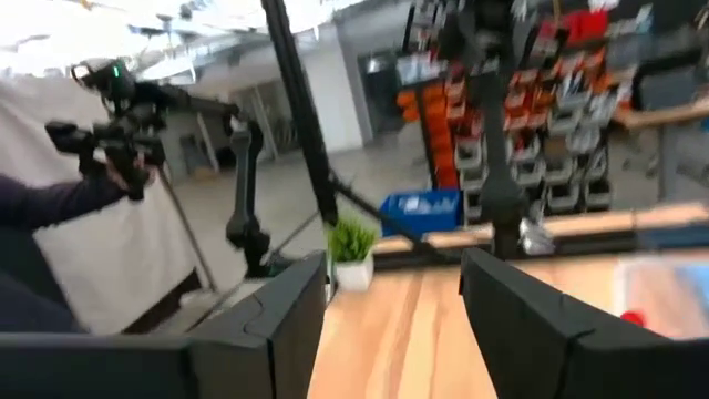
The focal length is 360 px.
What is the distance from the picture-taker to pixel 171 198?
2.610 metres

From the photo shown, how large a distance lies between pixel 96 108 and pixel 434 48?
2408mm

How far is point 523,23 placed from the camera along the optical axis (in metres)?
0.397

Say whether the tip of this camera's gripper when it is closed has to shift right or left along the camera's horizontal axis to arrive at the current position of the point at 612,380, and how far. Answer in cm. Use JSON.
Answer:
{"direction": "right", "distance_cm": 2.6}

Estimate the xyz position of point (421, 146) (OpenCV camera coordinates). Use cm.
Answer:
(50.1, -42.3, 275.7)

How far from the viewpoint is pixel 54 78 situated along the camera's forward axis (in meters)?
1.930

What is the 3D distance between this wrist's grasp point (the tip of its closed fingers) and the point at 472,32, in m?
0.378

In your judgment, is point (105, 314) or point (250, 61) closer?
point (105, 314)

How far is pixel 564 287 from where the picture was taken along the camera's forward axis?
1.974 ft

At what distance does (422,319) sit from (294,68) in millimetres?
530

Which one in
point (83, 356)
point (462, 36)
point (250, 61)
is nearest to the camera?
point (83, 356)

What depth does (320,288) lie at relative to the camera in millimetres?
93

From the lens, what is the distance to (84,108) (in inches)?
81.21

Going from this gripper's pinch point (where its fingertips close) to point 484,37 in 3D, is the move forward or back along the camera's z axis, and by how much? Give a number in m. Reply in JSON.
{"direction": "forward", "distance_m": 0.304}

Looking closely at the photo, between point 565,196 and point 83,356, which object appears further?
point 565,196

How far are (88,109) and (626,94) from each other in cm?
309.0

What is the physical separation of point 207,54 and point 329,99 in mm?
1699

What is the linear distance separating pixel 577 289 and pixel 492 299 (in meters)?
0.616

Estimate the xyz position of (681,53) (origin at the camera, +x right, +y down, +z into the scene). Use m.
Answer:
(1.620, -0.737, 1.769)

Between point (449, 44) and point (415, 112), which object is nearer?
point (449, 44)

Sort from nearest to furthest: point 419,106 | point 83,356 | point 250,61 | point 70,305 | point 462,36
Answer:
point 83,356 < point 462,36 < point 70,305 < point 419,106 < point 250,61

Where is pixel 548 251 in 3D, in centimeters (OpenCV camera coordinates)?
(37.1, 9.5, 68.5)

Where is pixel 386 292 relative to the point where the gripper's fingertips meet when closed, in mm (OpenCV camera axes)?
(50, 164, 615)

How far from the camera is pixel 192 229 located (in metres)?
2.808

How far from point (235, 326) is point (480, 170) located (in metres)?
2.340

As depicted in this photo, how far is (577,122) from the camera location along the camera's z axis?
1.960 meters

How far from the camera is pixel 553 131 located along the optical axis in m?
2.033
